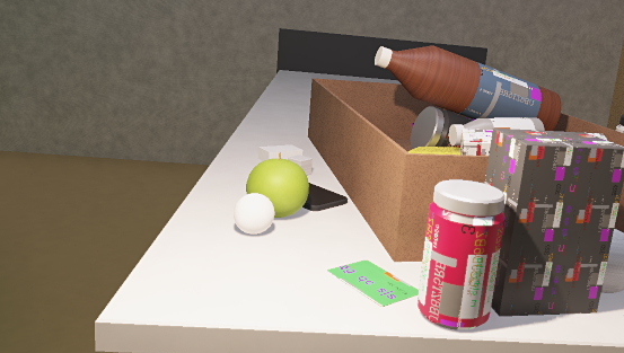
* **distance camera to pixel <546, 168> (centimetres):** 48.7
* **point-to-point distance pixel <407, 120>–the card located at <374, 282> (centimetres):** 68.9
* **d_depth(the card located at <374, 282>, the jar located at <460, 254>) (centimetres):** 10.1
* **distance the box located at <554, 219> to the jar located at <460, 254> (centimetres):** 10.1
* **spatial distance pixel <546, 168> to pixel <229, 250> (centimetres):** 33.3
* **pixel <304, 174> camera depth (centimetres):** 72.1
